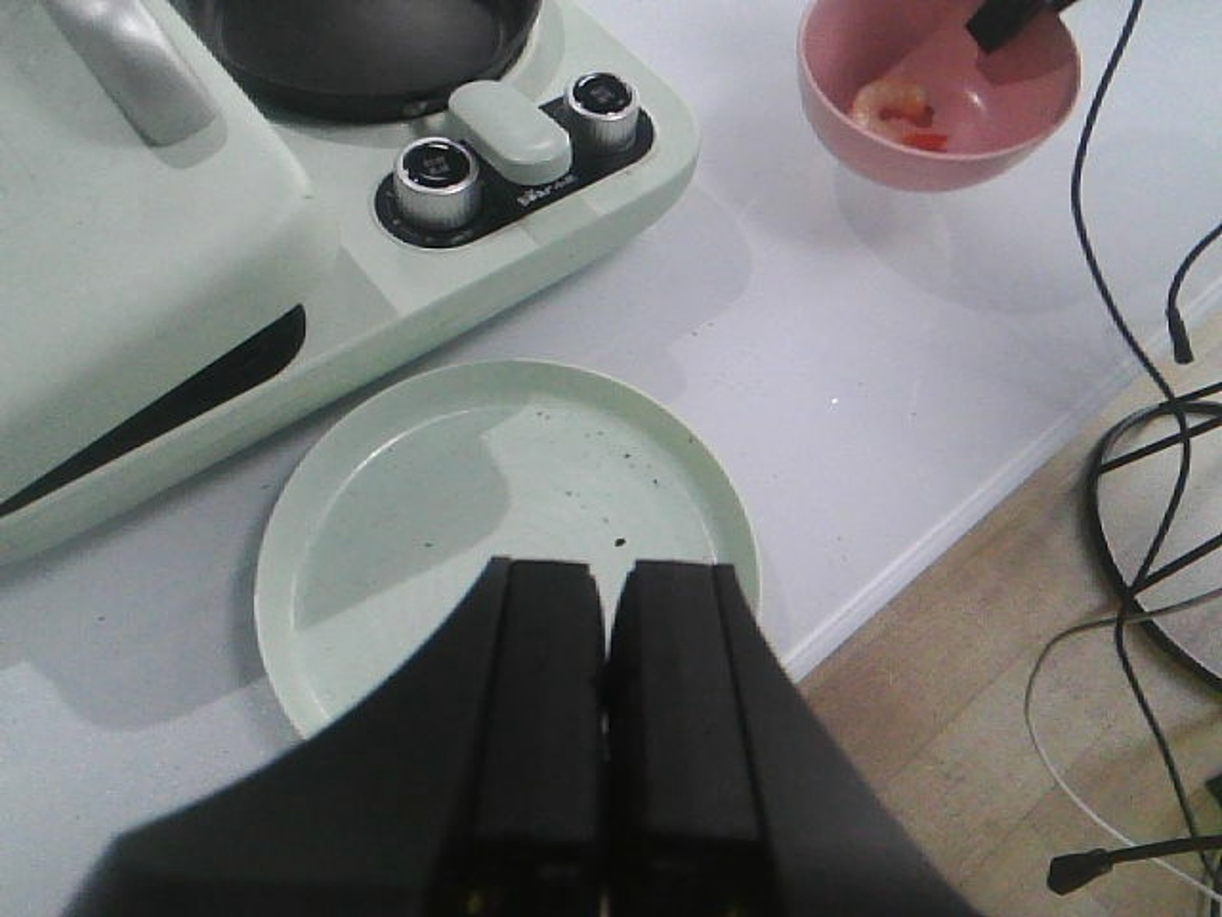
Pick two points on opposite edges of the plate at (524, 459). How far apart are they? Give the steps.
Actual span ≈ 18.1 cm
Edge pixels: (256, 585), (711, 455)
Apparent span = √((711 − 256)² + (585 − 455)²) = 473 px
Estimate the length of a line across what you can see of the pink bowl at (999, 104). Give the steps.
Actual span ≈ 13.8 cm
Edge pixels: (802, 95), (1075, 95)
Apparent span = 1075 − 802 = 273 px
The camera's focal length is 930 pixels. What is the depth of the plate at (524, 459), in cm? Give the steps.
Distance = focal length × actual span / apparent span = 930 × 18.1 / 473 = 35.6 cm
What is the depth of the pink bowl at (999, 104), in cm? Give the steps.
Distance = focal length × actual span / apparent span = 930 × 13.8 / 273 = 47.0 cm
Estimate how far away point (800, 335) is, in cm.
45.3
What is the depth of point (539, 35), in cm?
45.7
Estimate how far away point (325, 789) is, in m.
0.07
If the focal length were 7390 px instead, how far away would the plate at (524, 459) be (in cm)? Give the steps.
Distance = focal length × actual span / apparent span = 7390 × 18.1 / 473 = 282.8 cm
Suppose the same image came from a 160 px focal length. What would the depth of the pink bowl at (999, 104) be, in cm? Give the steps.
Distance = focal length × actual span / apparent span = 160 × 13.8 / 273 = 8.1 cm
